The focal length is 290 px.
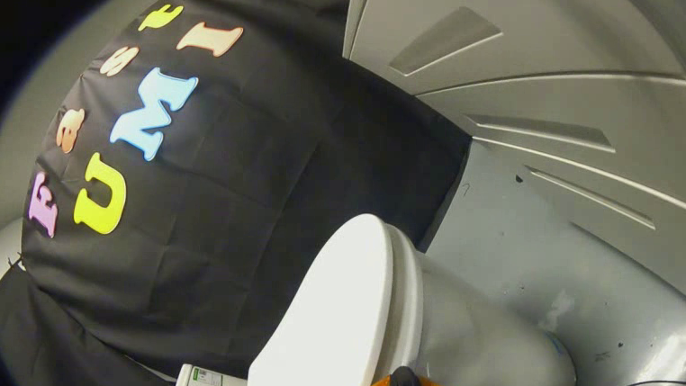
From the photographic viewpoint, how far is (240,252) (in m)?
1.034

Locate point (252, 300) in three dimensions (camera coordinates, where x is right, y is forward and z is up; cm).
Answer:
(-37.0, 104.1, -45.1)

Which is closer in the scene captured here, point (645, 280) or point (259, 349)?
point (645, 280)

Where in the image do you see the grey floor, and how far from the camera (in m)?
(546, 245), 0.480 m

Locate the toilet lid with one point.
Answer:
(329,326)

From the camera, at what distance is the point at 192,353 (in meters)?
0.984

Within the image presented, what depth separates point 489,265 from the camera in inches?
23.75

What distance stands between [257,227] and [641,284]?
109.3 cm

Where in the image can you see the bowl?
[491, 353]

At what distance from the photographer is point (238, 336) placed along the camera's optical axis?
3.382 ft

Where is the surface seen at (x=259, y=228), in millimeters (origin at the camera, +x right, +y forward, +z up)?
(-305, 1042, -132)

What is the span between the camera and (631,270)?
283 mm

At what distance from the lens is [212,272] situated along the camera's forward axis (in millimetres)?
1021

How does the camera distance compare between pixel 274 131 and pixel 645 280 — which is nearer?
pixel 645 280

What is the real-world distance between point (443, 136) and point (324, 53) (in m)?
0.624

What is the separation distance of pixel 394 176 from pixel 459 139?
34.7cm

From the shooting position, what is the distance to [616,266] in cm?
31.4

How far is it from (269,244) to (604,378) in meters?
1.063

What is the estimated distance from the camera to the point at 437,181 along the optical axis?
44.62 inches

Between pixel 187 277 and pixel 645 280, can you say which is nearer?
pixel 645 280
